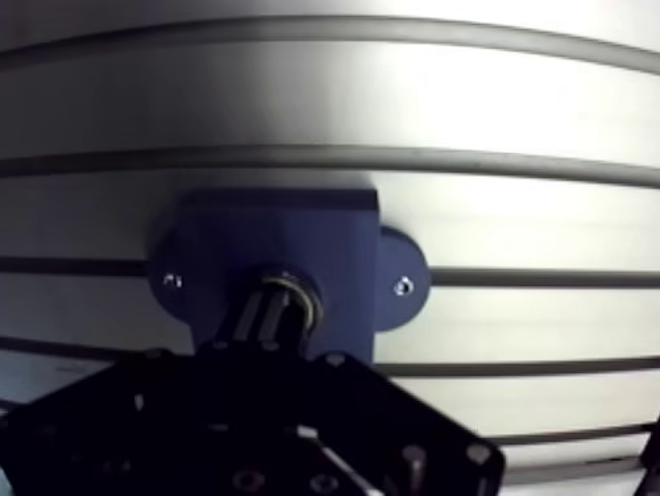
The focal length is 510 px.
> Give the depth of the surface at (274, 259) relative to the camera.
Maybe 18.3 cm.
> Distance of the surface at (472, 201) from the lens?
19.5 cm from the camera.
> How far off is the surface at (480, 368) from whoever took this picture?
That's 23.4 cm.
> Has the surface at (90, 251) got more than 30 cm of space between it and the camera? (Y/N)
N
